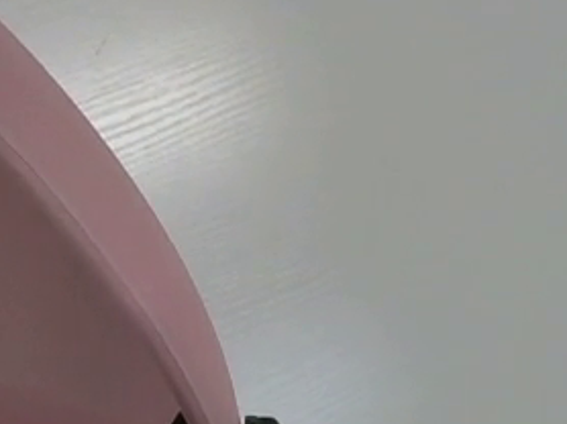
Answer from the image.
The scene depth at the surface at (366, 412) is 41.9 centimeters.
The image puts the surface at (453, 390) at a depth of 44.4 centimeters.
The z-distance from the camera to the surface at (406, 280) is 42.7 centimeters.
